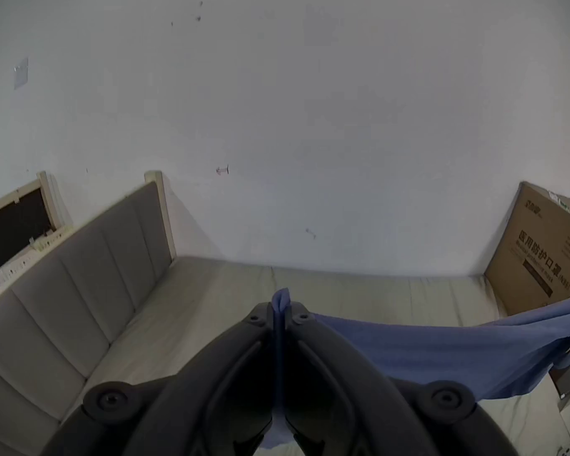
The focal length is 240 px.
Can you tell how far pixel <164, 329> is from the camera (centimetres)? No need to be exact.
64 centimetres
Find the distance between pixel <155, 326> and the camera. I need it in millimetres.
650 millimetres
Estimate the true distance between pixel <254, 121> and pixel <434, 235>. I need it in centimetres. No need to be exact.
81 centimetres
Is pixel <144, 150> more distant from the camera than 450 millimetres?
yes
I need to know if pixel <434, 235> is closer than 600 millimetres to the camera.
no
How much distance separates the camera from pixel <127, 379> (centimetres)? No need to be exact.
47 centimetres
